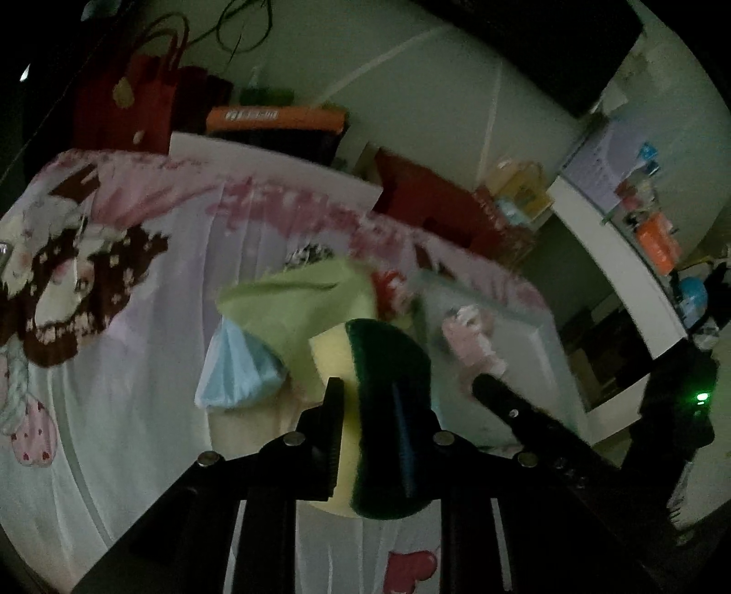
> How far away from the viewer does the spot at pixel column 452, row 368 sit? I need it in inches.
Its depth is about 13.0 inches.
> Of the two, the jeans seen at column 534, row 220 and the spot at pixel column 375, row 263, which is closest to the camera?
I'd need a view that shows the jeans, and this one doesn't.
